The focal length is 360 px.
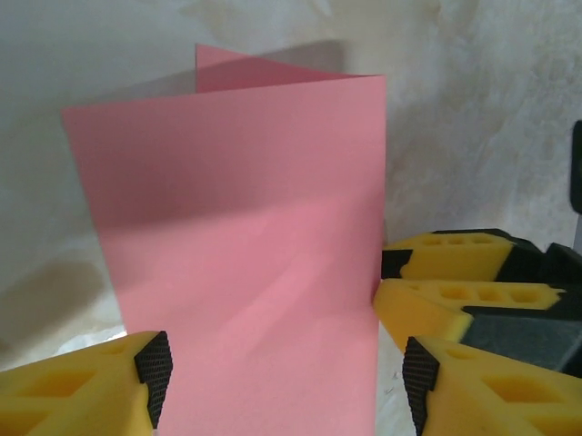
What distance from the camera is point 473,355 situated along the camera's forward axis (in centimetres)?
7.7

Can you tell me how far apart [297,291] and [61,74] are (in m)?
0.108

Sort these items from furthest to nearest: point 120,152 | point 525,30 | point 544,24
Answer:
point 544,24 > point 525,30 > point 120,152

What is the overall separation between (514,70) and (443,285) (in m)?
0.214

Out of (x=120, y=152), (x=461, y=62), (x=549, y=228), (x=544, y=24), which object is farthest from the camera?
(x=549, y=228)

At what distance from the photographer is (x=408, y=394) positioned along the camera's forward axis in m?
0.092

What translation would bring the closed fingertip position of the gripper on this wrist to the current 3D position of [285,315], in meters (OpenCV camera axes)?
(0.000, 0.005, 0.055)

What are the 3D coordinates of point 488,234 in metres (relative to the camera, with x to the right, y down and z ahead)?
(0.106, 0.007, 0.185)

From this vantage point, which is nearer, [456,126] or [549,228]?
[456,126]

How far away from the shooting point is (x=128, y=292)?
0.112m

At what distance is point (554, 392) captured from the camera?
0.207 ft

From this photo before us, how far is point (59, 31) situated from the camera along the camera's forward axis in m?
0.088

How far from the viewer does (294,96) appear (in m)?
0.126

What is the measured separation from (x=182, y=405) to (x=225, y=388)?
0.058 feet

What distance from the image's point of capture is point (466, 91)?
224 mm

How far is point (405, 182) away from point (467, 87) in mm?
84

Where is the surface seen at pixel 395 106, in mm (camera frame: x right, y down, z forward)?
(56, -58, 180)

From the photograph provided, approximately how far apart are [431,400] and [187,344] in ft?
0.274

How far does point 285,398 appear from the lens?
16.0cm

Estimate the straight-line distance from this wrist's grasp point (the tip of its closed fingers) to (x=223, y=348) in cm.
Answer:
5.2

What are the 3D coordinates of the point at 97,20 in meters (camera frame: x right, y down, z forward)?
(-0.049, -0.053, 0.093)

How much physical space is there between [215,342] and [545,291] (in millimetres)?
123

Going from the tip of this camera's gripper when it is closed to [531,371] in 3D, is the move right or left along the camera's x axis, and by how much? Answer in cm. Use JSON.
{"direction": "right", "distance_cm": 4.8}

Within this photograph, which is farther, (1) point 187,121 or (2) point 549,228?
(2) point 549,228

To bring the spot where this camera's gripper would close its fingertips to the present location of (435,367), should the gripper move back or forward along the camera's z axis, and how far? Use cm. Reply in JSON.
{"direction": "back", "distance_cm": 1.8}

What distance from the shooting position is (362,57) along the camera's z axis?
15.9 cm

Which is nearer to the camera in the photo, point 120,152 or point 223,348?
point 120,152
